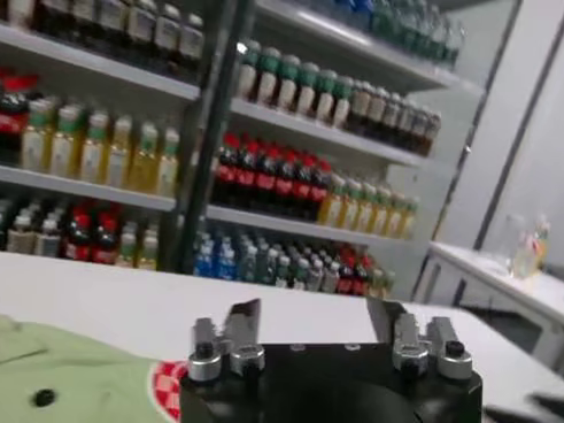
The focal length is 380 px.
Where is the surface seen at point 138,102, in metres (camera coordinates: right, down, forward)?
(-0.521, -0.394, 1.398)

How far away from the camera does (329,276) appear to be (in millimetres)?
1481

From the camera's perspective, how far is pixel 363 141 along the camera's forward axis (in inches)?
55.61

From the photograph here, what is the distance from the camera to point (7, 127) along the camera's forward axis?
41.16 inches

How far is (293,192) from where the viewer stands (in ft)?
4.514

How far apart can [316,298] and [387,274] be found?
1.062 meters

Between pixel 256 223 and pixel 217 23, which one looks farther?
pixel 256 223

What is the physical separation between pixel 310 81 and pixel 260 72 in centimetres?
18.2

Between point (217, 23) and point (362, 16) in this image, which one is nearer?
point (217, 23)

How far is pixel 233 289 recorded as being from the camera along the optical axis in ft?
1.870

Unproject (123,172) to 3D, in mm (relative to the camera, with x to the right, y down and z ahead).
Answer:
(-482, -117, 1170)

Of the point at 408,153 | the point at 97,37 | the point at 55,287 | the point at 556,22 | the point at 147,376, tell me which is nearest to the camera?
the point at 147,376

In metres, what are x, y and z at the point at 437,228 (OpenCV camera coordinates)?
(0.626, 0.067, 1.504)

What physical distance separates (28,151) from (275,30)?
3.063ft

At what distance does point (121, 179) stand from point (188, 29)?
0.502m

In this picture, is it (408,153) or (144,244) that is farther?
(408,153)

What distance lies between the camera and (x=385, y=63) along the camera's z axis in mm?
1520

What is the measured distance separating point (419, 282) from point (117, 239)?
3.749 feet

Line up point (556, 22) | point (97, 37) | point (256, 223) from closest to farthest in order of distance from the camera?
1. point (97, 37)
2. point (256, 223)
3. point (556, 22)

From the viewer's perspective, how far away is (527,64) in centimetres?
242.5

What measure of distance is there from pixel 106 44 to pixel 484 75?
4.425 ft

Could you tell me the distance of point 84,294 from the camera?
1.465ft

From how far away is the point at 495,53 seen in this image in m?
1.436
